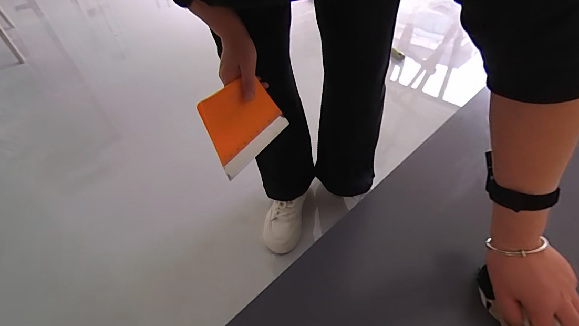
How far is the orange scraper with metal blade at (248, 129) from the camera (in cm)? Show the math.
Endpoints: (215, 92), (257, 155)
Physical span ~ 12.6 cm
Apparent span = sqrt((257 - 215)**2 + (155 - 92)**2) = 76 px
Focal length ~ 300 px
Distance = focal length * physical span / apparent span = 300 * 12.6 / 76 = 49.7 cm
